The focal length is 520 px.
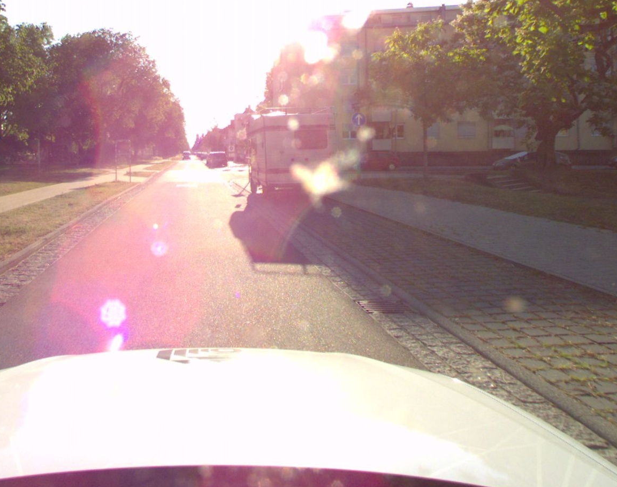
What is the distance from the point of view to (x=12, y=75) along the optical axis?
56.4ft

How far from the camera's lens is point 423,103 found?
19.3 m

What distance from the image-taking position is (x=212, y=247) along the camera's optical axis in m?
8.40

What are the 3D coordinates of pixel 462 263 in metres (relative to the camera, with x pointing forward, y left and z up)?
(7.68, -1.94, -0.22)

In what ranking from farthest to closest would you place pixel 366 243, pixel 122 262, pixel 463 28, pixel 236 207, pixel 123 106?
pixel 123 106 > pixel 463 28 > pixel 236 207 > pixel 366 243 > pixel 122 262

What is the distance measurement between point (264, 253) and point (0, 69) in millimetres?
14230

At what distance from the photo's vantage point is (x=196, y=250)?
8.08 meters

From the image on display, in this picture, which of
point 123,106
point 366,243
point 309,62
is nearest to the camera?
point 366,243

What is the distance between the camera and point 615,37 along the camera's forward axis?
94.6 feet

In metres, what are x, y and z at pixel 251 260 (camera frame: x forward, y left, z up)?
(7.55, 0.85, -0.24)

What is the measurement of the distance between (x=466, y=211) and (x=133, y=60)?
127ft

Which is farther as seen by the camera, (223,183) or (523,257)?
(223,183)

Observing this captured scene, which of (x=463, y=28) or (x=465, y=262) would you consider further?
(x=463, y=28)

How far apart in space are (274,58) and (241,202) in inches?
1890

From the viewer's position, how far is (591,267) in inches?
288

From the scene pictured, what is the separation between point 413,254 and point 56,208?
9.30 meters

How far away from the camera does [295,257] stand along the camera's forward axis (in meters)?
7.89

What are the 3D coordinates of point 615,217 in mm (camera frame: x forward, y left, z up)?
(10669, -5238, 559)

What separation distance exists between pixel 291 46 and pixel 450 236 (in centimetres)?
4560

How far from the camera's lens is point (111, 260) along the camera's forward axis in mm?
7274

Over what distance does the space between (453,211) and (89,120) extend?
1209 inches

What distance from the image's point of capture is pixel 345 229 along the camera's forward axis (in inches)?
414
